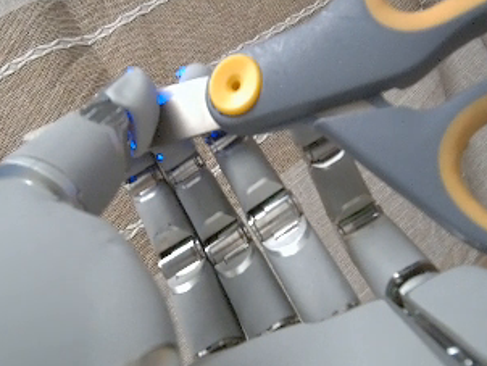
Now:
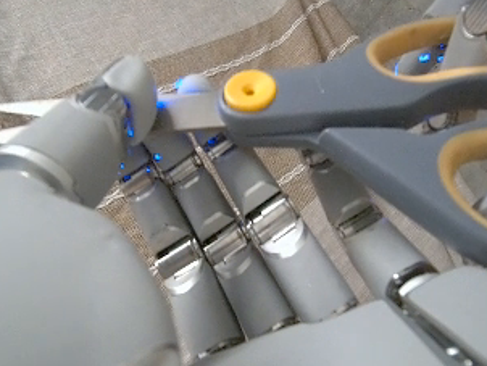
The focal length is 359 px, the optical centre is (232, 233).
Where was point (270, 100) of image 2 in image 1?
moved
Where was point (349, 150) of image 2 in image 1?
moved
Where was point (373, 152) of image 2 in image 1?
moved
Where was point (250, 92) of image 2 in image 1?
moved
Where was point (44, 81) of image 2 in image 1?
out of view
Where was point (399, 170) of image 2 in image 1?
moved
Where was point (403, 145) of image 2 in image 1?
moved
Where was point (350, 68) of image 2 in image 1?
moved
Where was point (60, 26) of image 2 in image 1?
out of view
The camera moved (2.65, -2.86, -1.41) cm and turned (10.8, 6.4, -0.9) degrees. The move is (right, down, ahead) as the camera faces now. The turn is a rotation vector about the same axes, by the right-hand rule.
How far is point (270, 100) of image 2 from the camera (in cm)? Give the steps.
Match in image 1: it moved, so can't triangulate
Depth ≈ 10.0 cm
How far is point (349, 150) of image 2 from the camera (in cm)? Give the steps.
Match in image 1: it moved, so can't triangulate
Depth ≈ 9.2 cm
